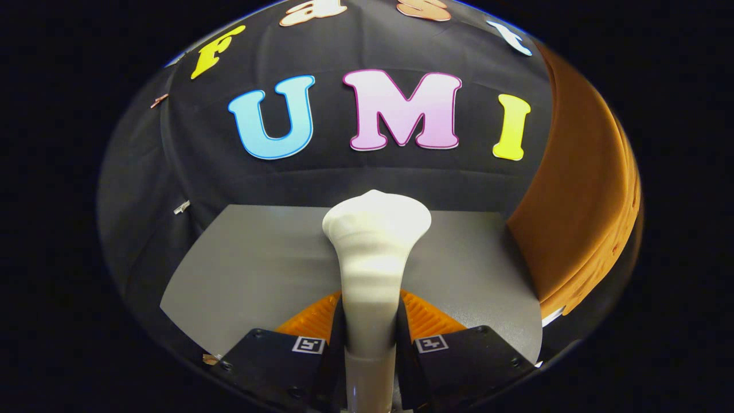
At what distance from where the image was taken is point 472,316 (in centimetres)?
14.5

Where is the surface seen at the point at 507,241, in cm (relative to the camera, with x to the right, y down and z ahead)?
(19.2, 4.4, 21.1)

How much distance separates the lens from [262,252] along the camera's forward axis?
23.6 cm

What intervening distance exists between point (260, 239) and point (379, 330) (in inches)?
9.41

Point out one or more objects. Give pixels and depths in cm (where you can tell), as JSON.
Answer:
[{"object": "small clip", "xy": [182, 207]}, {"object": "white garment steamer", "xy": [373, 246]}, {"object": "orange-brown garment", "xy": [579, 195]}, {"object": "flat grey tabletop", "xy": [258, 269], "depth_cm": 21.2}]

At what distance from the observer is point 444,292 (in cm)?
17.6

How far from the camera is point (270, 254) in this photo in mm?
233

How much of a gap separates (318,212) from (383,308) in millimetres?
224

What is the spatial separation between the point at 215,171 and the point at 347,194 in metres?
0.61

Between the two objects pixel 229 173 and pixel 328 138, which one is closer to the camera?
pixel 328 138

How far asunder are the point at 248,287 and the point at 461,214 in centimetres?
32.8

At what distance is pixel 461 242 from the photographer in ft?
0.73

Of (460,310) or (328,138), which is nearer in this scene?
(460,310)

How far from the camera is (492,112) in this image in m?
0.44

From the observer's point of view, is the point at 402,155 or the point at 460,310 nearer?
the point at 460,310

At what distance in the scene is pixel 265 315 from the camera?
0.16 meters

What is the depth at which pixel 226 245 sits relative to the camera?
0.24 meters

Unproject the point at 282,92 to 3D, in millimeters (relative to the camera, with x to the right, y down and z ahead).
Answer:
(-274, -437, 415)
